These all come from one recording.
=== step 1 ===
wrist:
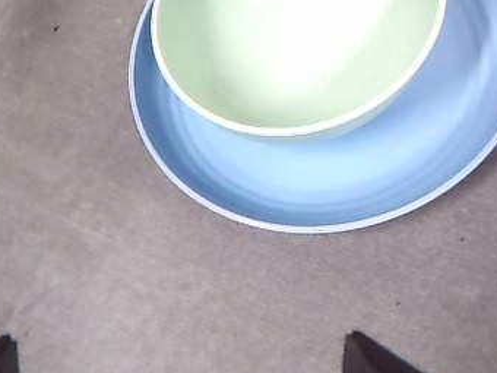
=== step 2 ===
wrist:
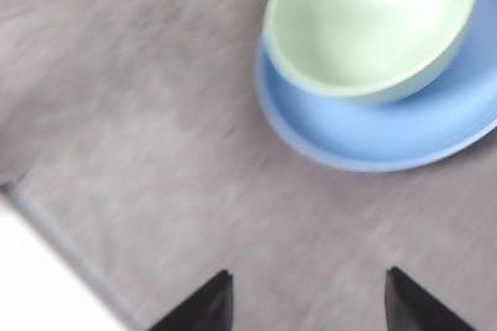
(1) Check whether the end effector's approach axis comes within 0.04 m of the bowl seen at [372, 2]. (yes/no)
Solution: no
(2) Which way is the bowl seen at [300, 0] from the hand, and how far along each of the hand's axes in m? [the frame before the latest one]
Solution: right: 0.070 m, then up: 0.040 m, then forward: 0.289 m
